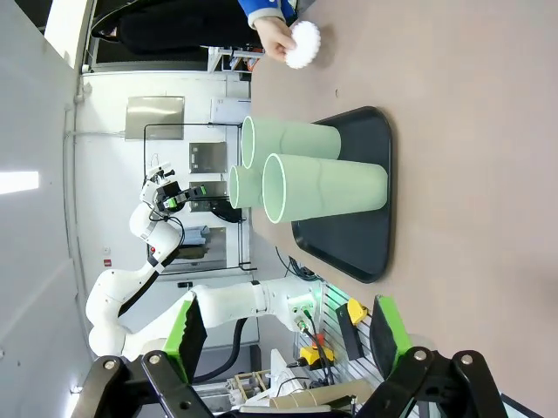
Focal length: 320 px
1. Can you tell if the coaster located at column 304, row 44 is closer to the camera than point column 66, row 44?
Yes
2. Give me the depth of point column 268, row 193. (in feet) Use a full sentence.
Relative to the camera, point column 268, row 193 sits at a depth of 1.4 feet.
3. Need to know if point column 377, row 125 is further from the camera than point column 148, row 297.
No
4. which is deeper point column 535, row 139 or point column 69, row 191
Use a full sentence.
Between point column 535, row 139 and point column 69, row 191, the greater distance from the camera belongs to point column 69, row 191.
